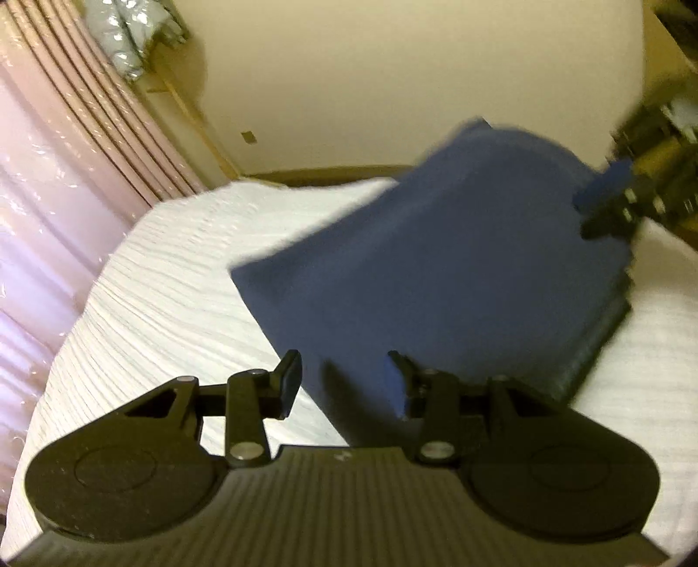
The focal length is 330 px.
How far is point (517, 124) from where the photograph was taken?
97.6 centimetres

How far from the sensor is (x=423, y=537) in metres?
0.04

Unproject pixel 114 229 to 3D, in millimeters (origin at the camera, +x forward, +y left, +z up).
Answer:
(1321, 1178, 308)

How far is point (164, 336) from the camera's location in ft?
1.87

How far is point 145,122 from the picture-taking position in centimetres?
119.2

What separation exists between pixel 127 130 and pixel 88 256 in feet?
2.10

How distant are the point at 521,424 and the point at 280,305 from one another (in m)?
0.18

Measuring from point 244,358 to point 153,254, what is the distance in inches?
19.75

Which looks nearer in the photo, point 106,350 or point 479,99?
point 106,350

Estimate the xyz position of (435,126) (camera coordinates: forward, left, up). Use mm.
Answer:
(1128, -339, 636)

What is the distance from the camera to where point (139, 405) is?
76mm

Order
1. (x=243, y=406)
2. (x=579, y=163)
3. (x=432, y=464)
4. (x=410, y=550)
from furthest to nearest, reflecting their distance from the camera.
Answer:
1. (x=579, y=163)
2. (x=243, y=406)
3. (x=432, y=464)
4. (x=410, y=550)

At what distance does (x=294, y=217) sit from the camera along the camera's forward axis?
0.63 metres

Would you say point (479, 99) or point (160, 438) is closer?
point (160, 438)

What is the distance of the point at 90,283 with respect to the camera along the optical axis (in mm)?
1265

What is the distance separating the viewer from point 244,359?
482 mm

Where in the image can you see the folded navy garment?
(458, 261)

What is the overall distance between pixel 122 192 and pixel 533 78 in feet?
5.92
